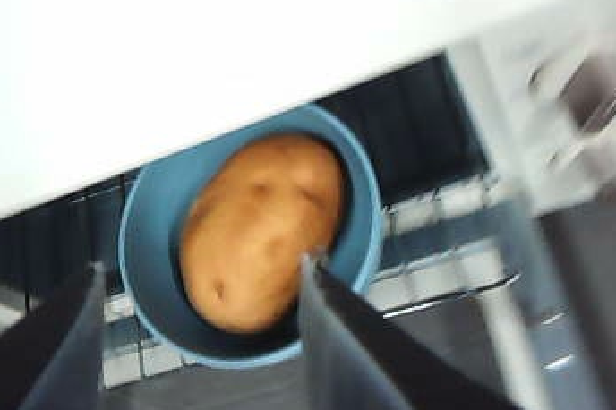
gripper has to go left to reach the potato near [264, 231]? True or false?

false

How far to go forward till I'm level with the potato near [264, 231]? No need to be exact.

0.18 m

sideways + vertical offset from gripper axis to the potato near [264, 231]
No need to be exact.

right 0.02 m; down 0.09 m

